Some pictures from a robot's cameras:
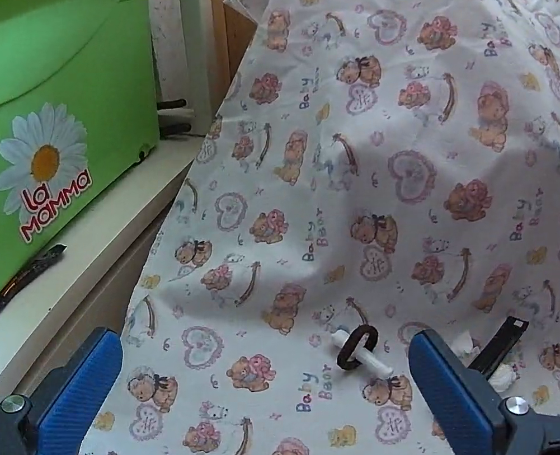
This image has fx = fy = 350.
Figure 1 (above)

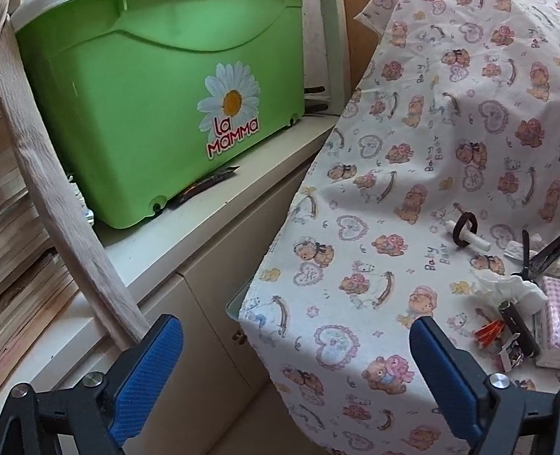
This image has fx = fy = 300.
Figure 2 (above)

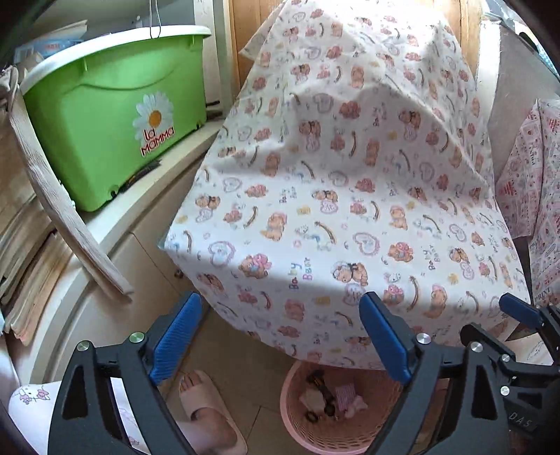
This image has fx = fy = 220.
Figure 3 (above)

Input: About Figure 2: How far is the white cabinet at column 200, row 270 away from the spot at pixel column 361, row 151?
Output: Around 237 mm.
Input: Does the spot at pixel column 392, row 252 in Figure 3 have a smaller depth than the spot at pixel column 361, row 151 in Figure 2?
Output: Yes.
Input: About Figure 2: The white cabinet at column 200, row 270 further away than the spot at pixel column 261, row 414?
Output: No.
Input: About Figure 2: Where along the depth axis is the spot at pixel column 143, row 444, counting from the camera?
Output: Around 292 mm.
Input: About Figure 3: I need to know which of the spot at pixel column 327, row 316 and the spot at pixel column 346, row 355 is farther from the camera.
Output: The spot at pixel column 346, row 355.
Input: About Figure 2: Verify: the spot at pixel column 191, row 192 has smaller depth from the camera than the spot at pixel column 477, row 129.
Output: No.
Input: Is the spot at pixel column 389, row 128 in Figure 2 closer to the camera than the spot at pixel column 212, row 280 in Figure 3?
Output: No.
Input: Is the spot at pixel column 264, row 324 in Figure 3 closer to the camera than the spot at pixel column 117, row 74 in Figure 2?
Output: No.
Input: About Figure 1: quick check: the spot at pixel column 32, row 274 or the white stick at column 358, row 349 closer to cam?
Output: The white stick at column 358, row 349.
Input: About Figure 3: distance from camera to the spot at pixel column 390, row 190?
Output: Around 294 mm.
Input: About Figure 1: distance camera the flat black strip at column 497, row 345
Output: Around 211 mm.
